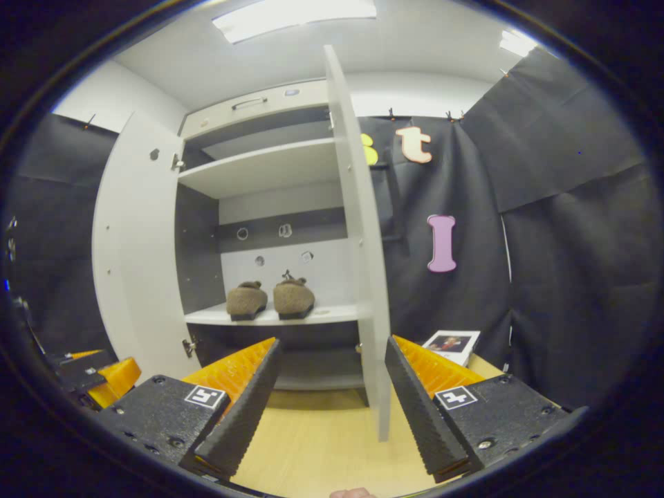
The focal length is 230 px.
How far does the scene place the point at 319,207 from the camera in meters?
0.734

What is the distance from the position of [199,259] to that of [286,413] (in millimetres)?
575

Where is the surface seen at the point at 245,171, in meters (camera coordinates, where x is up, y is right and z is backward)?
(0.256, -0.252, -0.575)

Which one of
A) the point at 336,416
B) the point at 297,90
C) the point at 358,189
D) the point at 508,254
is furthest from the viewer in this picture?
the point at 508,254

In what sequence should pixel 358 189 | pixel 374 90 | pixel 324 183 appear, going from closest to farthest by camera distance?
1. pixel 358 189
2. pixel 324 183
3. pixel 374 90

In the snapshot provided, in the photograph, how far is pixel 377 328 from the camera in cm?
19.3

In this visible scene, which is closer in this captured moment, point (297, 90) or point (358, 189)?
point (358, 189)

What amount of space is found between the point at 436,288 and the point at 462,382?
967 mm

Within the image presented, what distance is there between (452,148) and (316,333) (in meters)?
1.176

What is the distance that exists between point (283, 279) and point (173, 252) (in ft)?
1.246

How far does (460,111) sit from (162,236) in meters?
1.644

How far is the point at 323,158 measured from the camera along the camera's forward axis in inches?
22.14

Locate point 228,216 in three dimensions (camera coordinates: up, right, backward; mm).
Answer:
(141, -386, -757)

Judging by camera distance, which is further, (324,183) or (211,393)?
(324,183)

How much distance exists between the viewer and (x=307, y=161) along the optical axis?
574mm

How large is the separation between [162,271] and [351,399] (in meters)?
0.622

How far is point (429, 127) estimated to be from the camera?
38.48 inches

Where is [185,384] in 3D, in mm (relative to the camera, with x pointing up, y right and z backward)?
(-69, -66, -65)

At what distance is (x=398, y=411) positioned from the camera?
37.8cm

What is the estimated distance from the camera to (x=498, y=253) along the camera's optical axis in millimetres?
866

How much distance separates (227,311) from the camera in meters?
0.441

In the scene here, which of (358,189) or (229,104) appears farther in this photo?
(229,104)

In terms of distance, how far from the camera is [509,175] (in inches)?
28.88
